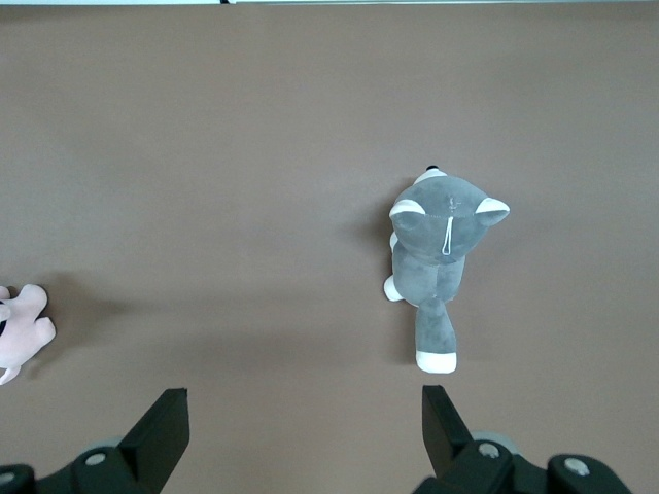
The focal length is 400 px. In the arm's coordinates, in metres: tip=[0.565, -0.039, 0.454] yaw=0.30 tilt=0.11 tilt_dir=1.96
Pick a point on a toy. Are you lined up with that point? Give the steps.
Toy: pixel (443, 215)
Spot straight below the gripper: (325, 283)
Error right in the picture ~ 0.141 m
Error up in the picture ~ 0.093 m
Picture right, in the arm's axes = (cos(yaw), sin(yaw)) = (cos(0.30), sin(0.30)) = (0.955, 0.296)
Picture up, in the arm's axes = (-sin(yaw), cos(yaw)) = (-0.296, 0.955)
Move = error right * picture right + error up * picture up = 0.141 * (0.955, 0.296) + 0.093 * (-0.296, 0.955) = (0.107, 0.131) m
Goal = tip + move = (0.565, -0.039) + (0.107, 0.131) = (0.672, 0.092) m
Length of the move = sqrt(0.107**2 + 0.131**2) = 0.169 m
Lined up (within 0.02 m)? 0.169 >= 0.02, so no
